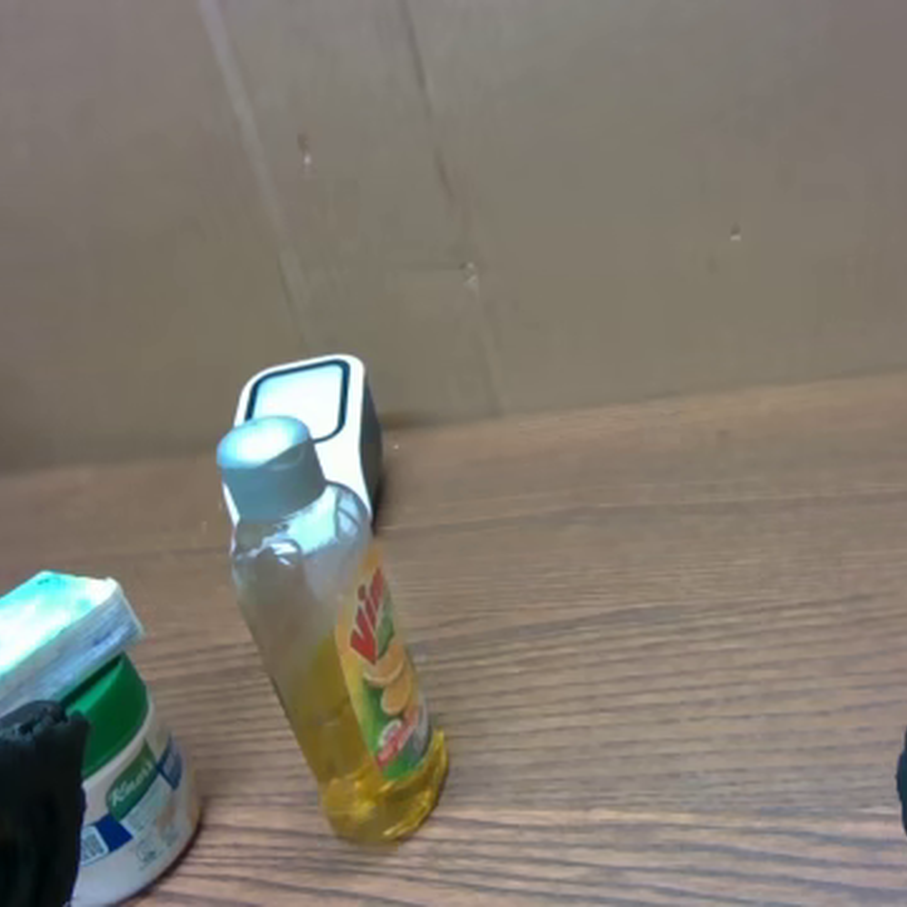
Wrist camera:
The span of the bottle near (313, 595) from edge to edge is 0.046 m.
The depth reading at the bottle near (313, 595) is 0.264 m.
